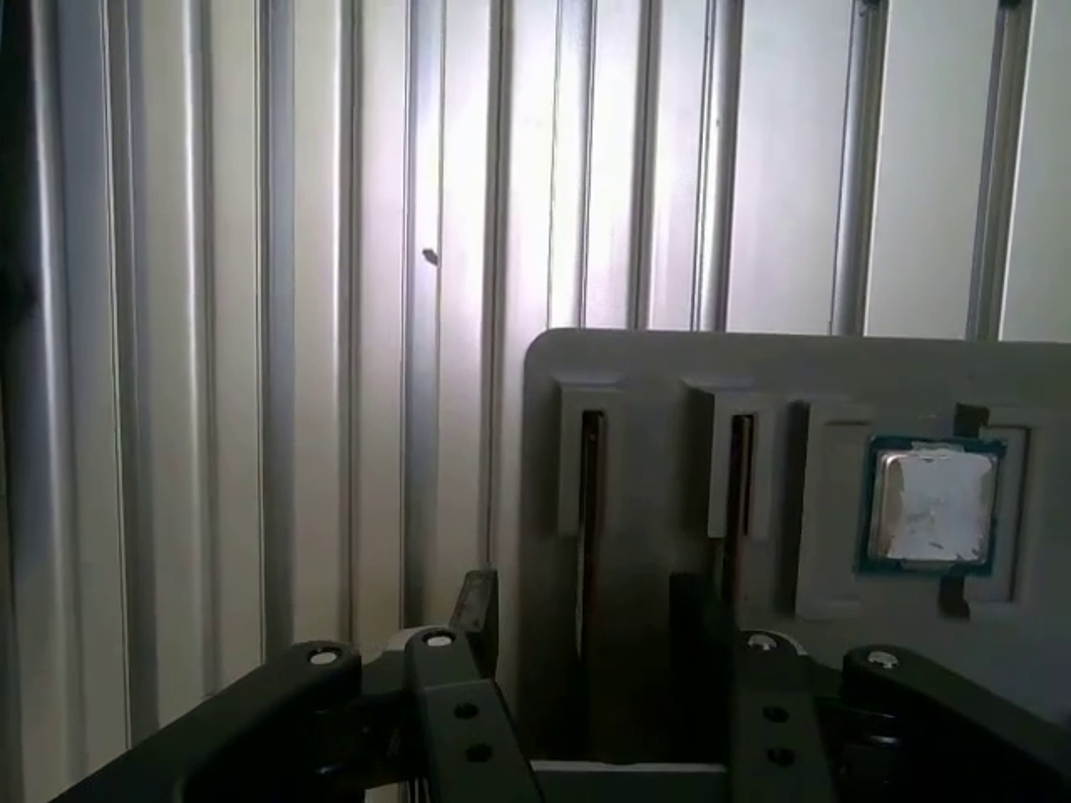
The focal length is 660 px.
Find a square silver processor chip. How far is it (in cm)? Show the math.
Position in the image: (934, 492)
Edges: (928, 565), (937, 444)
Span in the image = √((937 − 928)² + (565 − 444)²) = 121 px
True span ≈ 3.2 cm
Depth = focal length × true span ÷ span in the image = 660 × 3.2 ÷ 121 = 17.5 cm
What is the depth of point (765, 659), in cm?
10.1
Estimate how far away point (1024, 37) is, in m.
0.178
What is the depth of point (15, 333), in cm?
17.9
